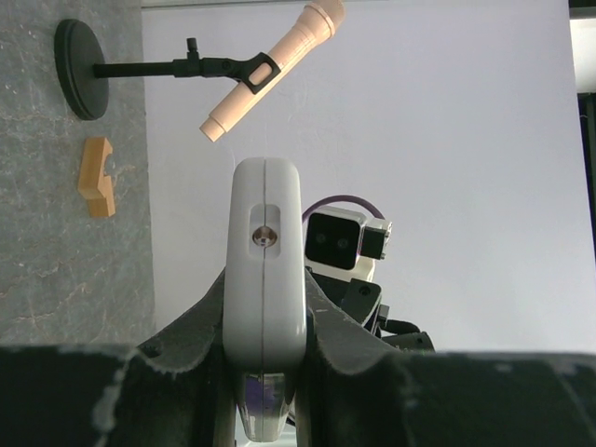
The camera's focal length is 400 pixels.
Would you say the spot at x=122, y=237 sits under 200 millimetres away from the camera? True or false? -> False
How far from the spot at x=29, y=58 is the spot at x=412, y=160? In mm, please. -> 702 millimetres
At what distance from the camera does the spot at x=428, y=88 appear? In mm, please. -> 868 millimetres
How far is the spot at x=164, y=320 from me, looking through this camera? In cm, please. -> 80.4 centimetres
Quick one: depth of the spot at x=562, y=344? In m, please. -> 0.887 metres
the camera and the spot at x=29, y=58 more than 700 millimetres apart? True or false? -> False
